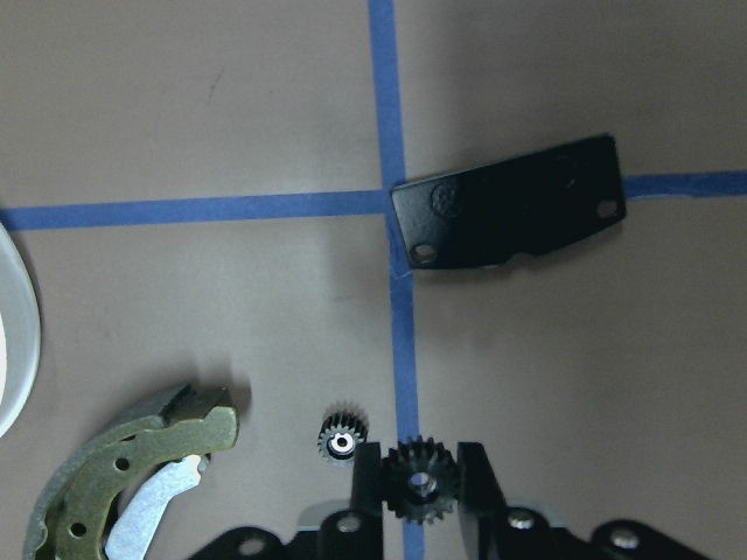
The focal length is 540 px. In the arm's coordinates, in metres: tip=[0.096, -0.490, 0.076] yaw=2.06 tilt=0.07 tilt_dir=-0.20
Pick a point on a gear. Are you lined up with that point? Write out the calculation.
Gear: pixel (421, 473)
Spot straight below the gripper: (418, 476)
Error right in the image: about 0.001 m
Error up in the image: about 0.008 m
Image right, in the arm's axes = (cos(yaw), sin(yaw)) = (cos(2.06), sin(2.06)) = (-0.470, 0.883)
Image up, in the arm's axes = (-sin(yaw), cos(yaw)) = (-0.883, -0.470)
Move = error right * image right + error up * image up = 0.001 * (-0.470, 0.883) + 0.008 * (-0.883, -0.470) = (-0.008, -0.003) m
Goal = tip + move = (0.096, -0.490) + (-0.008, -0.003) = (0.088, -0.493) m
Length of the move = sqrt((-0.008)^2 + (-0.003)^2) = 0.009 m
Lined up (within 0.02 m)? 0.009 < 0.02, so yes
